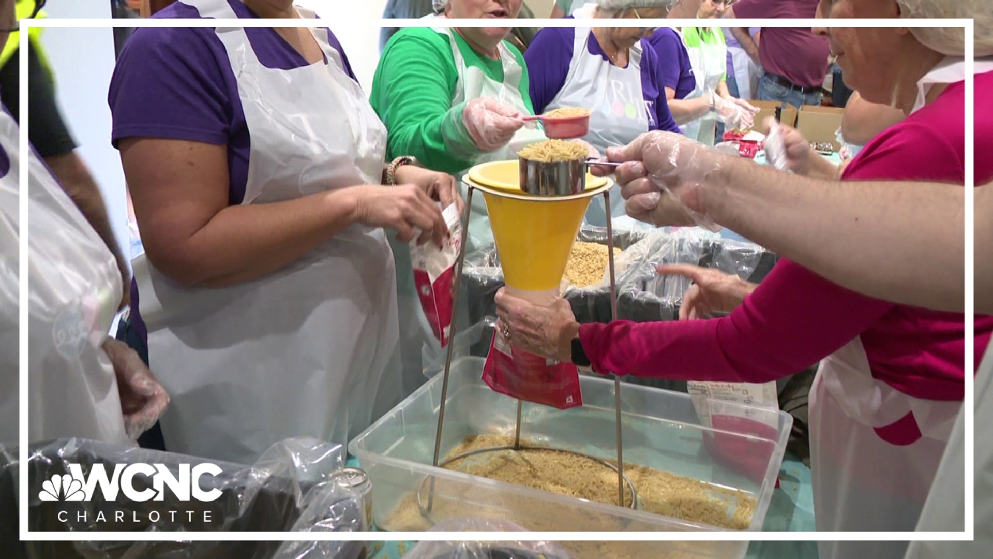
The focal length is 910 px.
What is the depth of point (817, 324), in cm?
116.9
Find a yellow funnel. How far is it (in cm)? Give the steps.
Pixel: (531, 225)
Endpoints: (497, 161), (560, 280)
Span in pixels = √((560 - 497)² + (280 - 161)²) = 135 px
Actual span ≈ 19.8 cm
Distance from the camera = focal length × actual span / span in pixels = 910 × 19.8 / 135 = 133.5 cm
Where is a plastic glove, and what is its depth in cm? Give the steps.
Pixel: (664, 178)
Endpoints: (593, 166), (720, 227)
Span in pixels = √((720 - 593)² + (227 - 166)²) = 141 px
Actual span ≈ 18.3 cm
Distance from the camera = focal length × actual span / span in pixels = 910 × 18.3 / 141 = 118.1 cm
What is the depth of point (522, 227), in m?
1.324
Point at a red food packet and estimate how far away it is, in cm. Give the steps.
Pixel: (438, 275)
Endpoints: (441, 345), (445, 208)
Span in pixels = √((445 - 441)² + (345 - 208)²) = 137 px
Actual span ≈ 23.2 cm
Distance from the camera = focal length × actual span / span in pixels = 910 × 23.2 / 137 = 154.1 cm
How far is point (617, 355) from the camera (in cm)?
135.4
